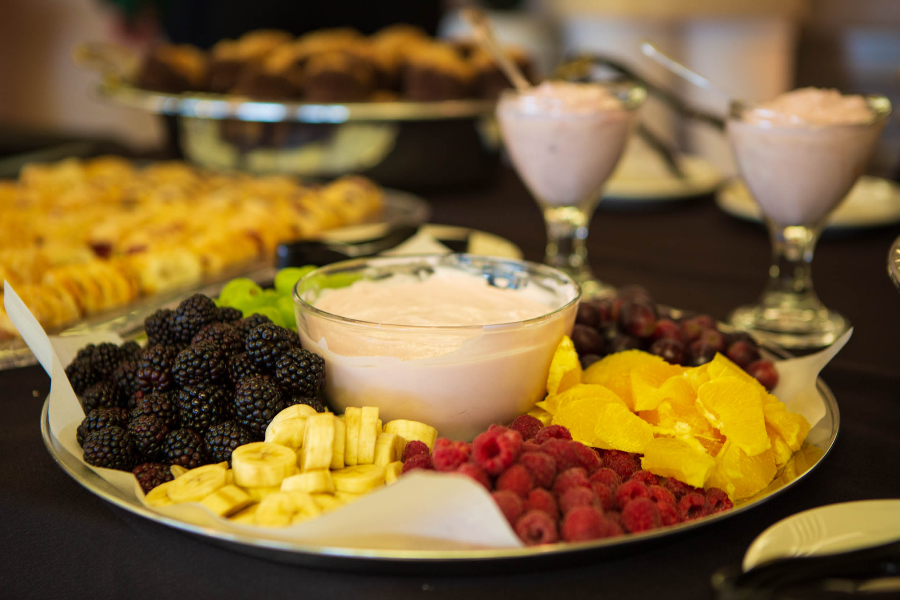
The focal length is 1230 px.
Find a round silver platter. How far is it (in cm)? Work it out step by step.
Position in the image: (451, 559)
Endpoints: (67, 473), (823, 457)
Size in the image = √((823 − 67)² + (473 − 457)²) = 756 px
Physical size ≈ 33.9 cm
Distance = focal length × physical size ÷ size in the image = 1230 × 33.9 ÷ 756 = 55.2 cm
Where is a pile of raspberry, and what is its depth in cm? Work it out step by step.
Position in the image: (565, 482)
Endpoints: (406, 450), (730, 506)
Size in the image = √((730 − 406)² + (506 − 450)²) = 329 px
Physical size ≈ 15.7 cm
Distance = focal length × physical size ÷ size in the image = 1230 × 15.7 ÷ 329 = 58.7 cm
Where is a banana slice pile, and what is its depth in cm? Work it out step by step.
Position in the image: (300, 466)
Endpoints: (148, 504), (435, 431)
Size in the image = √((435 − 148)² + (504 − 431)²) = 296 px
Physical size ≈ 14.7 cm
Distance = focal length × physical size ÷ size in the image = 1230 × 14.7 ÷ 296 = 61.1 cm
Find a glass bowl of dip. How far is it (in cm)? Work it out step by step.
Position in the image: (436, 335)
Endpoints: (299, 330), (561, 338)
Size in the image = √((561 − 299)² + (338 − 330)²) = 262 px
Physical size ≈ 14.7 cm
Distance = focal length × physical size ÷ size in the image = 1230 × 14.7 ÷ 262 = 69.0 cm
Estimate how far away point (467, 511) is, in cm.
54.4
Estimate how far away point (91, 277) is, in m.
0.912
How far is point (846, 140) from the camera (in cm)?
79.3
